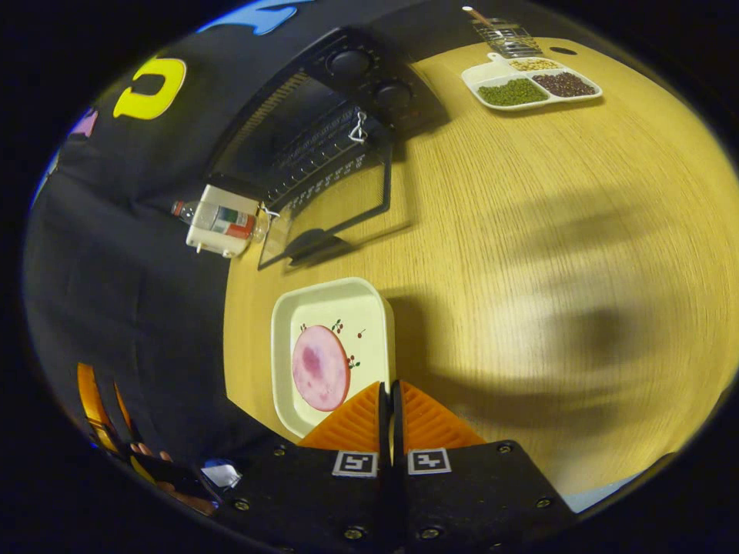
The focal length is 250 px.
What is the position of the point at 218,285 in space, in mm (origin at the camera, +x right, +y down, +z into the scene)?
(-583, 34, 823)

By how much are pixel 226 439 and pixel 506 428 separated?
3.482 ft

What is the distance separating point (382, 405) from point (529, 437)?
109mm

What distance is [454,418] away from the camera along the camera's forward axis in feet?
0.292

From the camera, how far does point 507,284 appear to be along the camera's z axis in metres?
0.147

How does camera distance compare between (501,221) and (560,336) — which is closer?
(560,336)

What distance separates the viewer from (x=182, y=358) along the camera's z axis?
2.184 ft

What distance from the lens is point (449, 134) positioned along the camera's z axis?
0.210 metres

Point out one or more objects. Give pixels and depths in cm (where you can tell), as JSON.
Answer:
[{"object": "oven", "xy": [323, 108]}, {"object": "white square plate", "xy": [361, 307]}, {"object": "bottle", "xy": [222, 218], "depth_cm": 48.8}]

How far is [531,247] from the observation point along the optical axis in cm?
14.0

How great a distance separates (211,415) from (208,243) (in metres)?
0.730

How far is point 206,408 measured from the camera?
0.659 m

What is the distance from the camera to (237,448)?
66.5 centimetres

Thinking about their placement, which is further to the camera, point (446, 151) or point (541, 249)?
point (446, 151)

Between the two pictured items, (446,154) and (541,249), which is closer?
(541,249)

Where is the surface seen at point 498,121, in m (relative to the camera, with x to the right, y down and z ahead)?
(0.121, -0.174, 0.171)

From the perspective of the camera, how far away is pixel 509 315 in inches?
5.61

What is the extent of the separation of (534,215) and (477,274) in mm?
66
